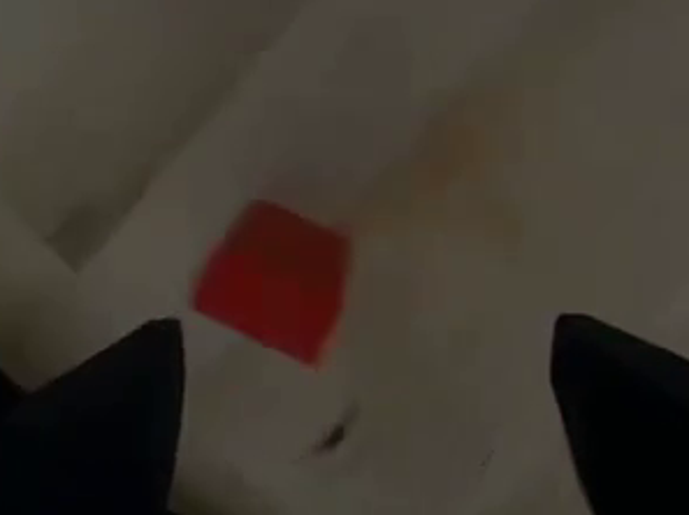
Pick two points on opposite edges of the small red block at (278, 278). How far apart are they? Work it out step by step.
Physical span ~ 3.2 cm
Opposite edges: (216, 249), (340, 307)
Span in the image = sqrt((340 - 216)**2 + (307 - 249)**2) = 137 px
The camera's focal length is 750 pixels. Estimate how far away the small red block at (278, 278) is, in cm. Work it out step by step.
Depth = focal length * physical span / span in the image = 750 * 3.2 / 137 = 17.5 cm
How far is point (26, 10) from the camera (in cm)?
21.4
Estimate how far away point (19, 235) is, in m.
0.23
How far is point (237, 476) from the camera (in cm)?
24.1
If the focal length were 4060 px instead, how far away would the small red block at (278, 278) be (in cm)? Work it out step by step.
Depth = focal length * physical span / span in the image = 4060 * 3.2 / 137 = 94.8 cm
